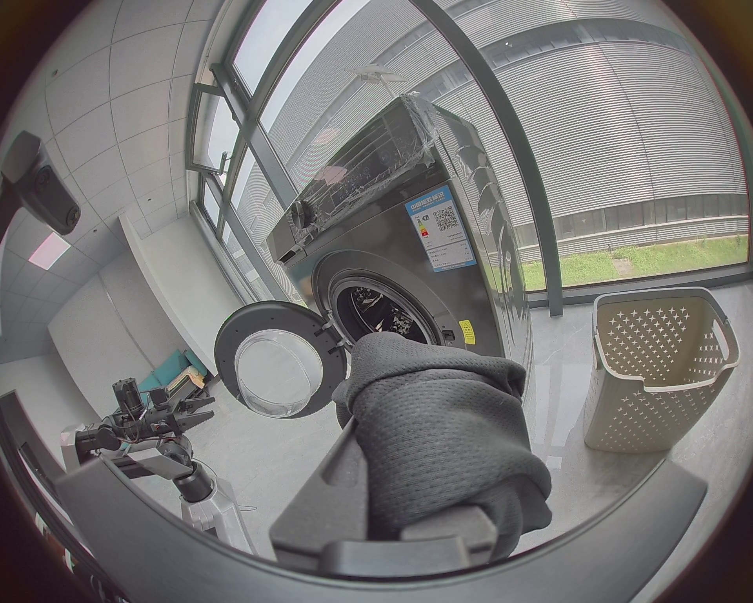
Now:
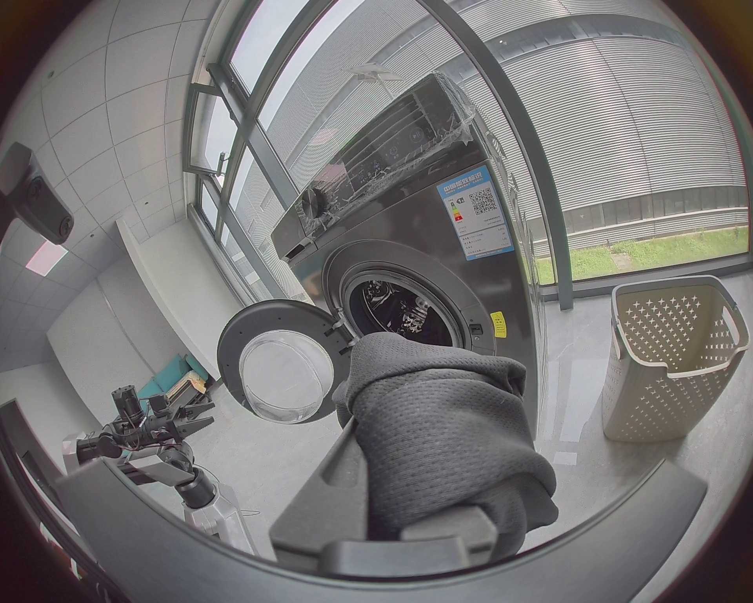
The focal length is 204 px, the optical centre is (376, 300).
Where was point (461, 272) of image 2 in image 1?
[431, 283]
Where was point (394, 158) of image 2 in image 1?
[367, 177]
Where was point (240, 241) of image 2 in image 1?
[241, 238]
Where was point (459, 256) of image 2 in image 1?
[427, 268]
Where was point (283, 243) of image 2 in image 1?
[277, 247]
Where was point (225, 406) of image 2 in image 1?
[222, 400]
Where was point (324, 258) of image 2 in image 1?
[313, 263]
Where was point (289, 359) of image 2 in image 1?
[280, 357]
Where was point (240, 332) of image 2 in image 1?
[236, 330]
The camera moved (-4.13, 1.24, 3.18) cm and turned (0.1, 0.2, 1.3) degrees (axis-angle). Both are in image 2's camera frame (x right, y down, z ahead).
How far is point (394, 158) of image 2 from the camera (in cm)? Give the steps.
Match in image 1: (367, 177)
Lens distortion: too large to triangulate
Estimated depth ~ 23.0 cm
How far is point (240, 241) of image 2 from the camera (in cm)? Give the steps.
Match in image 1: (241, 238)
Lens distortion: too large to triangulate
Estimated depth ~ 240.4 cm
